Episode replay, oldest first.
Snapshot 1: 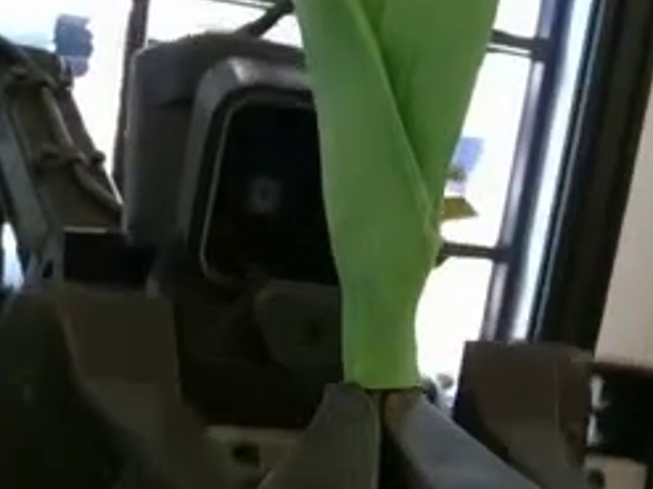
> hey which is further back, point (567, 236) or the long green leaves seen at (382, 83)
Point (567, 236).
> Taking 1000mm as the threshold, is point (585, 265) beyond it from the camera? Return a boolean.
False
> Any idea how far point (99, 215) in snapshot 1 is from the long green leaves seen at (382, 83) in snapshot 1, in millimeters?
257mm.
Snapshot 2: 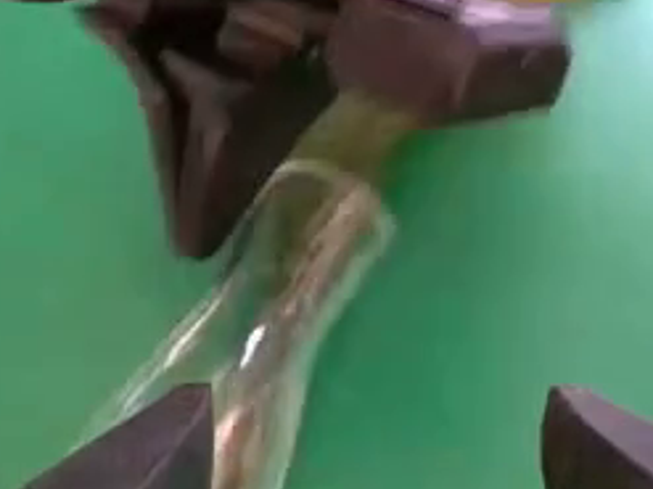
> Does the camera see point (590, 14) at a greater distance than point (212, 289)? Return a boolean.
True
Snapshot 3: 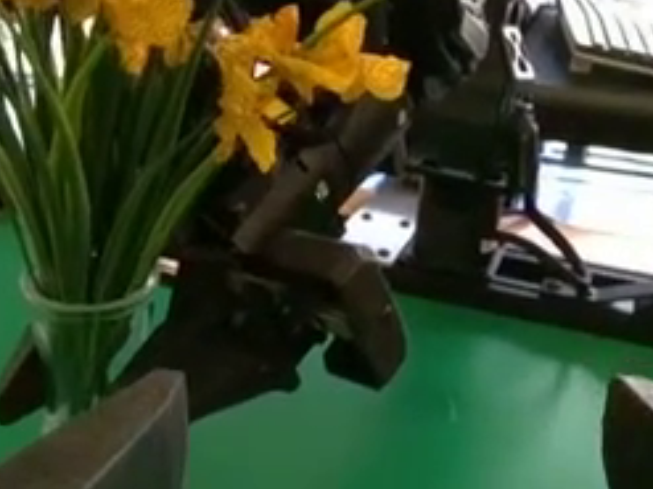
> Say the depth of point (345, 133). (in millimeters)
327mm.
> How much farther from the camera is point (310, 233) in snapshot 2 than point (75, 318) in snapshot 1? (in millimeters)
160mm.
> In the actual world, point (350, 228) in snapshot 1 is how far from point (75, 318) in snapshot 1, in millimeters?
48mm.
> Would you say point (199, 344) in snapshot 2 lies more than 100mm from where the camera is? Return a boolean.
True
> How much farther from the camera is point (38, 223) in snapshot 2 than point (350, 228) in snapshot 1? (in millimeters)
217mm.
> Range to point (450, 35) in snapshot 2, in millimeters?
168mm.
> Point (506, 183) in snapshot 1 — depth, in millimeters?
3475mm.
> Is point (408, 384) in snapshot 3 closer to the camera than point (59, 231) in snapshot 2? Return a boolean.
False
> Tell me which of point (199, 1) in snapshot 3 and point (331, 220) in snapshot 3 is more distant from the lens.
Point (331, 220) in snapshot 3.
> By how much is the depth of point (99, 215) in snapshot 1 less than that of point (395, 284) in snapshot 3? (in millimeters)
258mm.
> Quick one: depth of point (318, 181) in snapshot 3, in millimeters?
315mm.
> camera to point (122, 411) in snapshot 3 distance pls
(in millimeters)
93mm.
